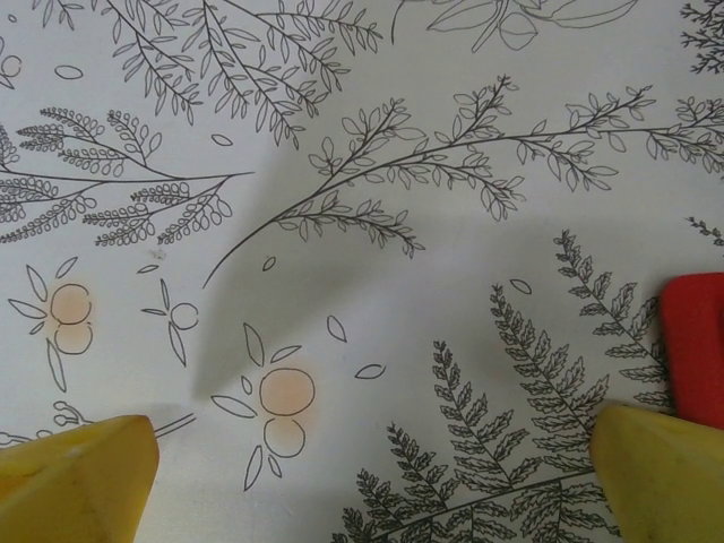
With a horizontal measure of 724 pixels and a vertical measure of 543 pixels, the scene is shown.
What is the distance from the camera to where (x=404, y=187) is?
0.342ft

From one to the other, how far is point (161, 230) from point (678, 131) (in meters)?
0.125

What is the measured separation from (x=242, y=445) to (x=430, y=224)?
0.217 feet

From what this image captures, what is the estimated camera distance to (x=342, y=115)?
0.108 m

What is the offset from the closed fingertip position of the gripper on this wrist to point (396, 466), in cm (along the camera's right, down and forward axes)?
(0.5, 0.8, 0.3)

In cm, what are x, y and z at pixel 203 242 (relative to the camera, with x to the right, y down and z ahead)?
(-3.9, -0.7, 10.6)

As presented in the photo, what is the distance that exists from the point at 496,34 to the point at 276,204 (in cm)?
6.8

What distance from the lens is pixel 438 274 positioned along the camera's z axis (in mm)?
101

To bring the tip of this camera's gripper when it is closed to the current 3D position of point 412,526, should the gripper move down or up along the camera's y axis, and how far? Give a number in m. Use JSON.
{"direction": "down", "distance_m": 0.021}

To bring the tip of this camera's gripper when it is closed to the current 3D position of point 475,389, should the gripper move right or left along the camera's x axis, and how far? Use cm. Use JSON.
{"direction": "right", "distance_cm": 2.2}

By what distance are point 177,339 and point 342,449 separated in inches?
1.82

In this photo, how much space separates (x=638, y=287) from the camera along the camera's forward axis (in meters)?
0.097

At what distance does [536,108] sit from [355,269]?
0.189 feet

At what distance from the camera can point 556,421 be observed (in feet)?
0.312

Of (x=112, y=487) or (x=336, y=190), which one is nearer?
(x=112, y=487)

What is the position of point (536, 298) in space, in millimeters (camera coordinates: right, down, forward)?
(38, 6, 99)

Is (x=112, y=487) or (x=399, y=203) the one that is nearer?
(x=112, y=487)

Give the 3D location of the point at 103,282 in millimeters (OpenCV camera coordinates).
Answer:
(-64, 2, 107)

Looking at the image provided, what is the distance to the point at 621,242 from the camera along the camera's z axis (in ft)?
0.324

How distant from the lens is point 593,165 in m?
0.101

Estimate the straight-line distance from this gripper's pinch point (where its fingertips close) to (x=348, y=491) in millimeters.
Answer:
15

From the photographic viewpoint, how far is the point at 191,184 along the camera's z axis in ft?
0.356

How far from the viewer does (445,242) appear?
10.2cm

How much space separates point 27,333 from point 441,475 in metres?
0.104
